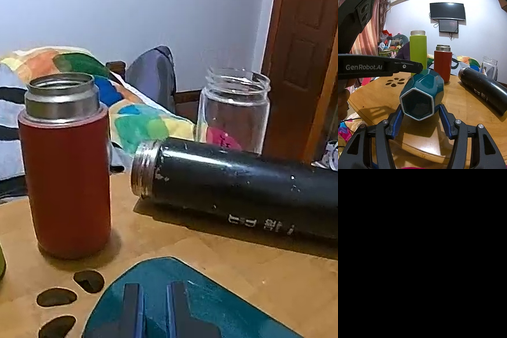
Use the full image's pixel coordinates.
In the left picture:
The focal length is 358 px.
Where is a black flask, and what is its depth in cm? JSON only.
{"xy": [255, 191], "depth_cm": 27.5}
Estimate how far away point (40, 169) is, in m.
0.219
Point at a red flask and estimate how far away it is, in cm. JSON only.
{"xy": [66, 172], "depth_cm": 22.2}
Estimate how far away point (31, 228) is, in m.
0.293
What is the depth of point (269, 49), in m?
2.331
